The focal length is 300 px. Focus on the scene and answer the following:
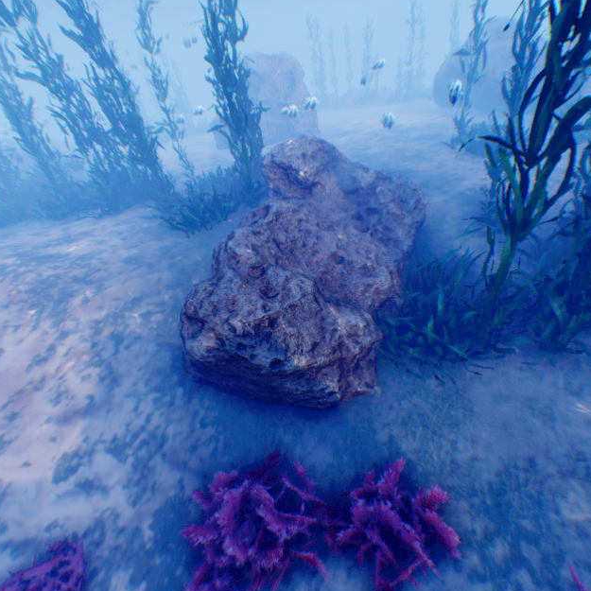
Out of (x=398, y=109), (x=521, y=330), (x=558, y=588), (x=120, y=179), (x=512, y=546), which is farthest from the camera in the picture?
(x=398, y=109)

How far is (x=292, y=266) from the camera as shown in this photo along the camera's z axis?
5.53m

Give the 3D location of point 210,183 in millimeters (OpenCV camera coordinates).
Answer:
(-3393, -4456, 12023)

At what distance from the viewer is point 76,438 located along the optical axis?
17.0ft

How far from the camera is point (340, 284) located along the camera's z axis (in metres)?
5.82

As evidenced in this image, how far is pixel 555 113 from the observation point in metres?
13.3

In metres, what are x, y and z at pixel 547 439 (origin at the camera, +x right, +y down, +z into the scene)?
(3.43, 1.96, 4.16)

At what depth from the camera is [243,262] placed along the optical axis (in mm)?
5032

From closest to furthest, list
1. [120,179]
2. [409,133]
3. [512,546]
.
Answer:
[512,546], [120,179], [409,133]

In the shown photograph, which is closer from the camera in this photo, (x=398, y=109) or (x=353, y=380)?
(x=353, y=380)

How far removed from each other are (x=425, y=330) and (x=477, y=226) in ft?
11.0

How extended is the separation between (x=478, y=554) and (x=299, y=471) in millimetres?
2269

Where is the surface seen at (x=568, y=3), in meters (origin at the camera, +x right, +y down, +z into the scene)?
(2.44, -2.61, 2.70)

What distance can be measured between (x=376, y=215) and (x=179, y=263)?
4903 millimetres

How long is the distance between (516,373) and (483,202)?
185 inches

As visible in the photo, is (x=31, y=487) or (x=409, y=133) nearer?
(x=31, y=487)

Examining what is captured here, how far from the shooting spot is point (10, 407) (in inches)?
214

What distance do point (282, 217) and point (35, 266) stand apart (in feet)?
21.4

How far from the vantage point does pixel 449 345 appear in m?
4.99

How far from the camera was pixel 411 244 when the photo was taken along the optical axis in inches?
266

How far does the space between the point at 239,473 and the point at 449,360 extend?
3830 mm

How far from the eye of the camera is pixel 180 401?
5571 mm
